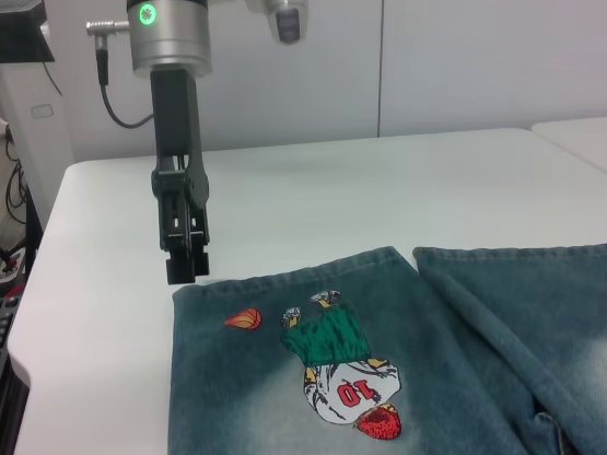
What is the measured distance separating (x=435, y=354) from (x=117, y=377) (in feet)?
0.664

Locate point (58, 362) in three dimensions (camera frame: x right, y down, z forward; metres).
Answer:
(-0.160, 0.088, 0.434)

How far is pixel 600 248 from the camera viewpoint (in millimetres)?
553

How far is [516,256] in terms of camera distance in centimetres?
54.3

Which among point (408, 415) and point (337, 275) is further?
point (337, 275)

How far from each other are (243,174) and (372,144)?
0.584 feet

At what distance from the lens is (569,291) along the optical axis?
494mm

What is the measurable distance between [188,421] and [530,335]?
0.756 feet

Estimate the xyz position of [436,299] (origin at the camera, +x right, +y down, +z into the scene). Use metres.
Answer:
(0.098, 0.053, 0.487)

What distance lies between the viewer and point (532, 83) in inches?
33.79

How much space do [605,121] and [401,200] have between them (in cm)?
38.5

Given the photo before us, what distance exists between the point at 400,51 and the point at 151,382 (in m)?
0.545

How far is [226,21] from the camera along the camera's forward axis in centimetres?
76.0

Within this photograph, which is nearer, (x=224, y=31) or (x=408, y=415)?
(x=408, y=415)

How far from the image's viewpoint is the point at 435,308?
474 millimetres

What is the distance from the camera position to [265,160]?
0.786m

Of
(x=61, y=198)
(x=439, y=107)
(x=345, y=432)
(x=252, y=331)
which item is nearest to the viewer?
(x=345, y=432)

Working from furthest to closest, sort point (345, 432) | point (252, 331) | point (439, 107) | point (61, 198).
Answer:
point (439, 107)
point (61, 198)
point (252, 331)
point (345, 432)

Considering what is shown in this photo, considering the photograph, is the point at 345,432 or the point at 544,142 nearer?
the point at 345,432

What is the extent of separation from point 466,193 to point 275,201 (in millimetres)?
194

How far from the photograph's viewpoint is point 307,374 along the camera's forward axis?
415 millimetres

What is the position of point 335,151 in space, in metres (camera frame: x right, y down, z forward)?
(0.039, -0.093, 0.807)

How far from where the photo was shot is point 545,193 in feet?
2.191
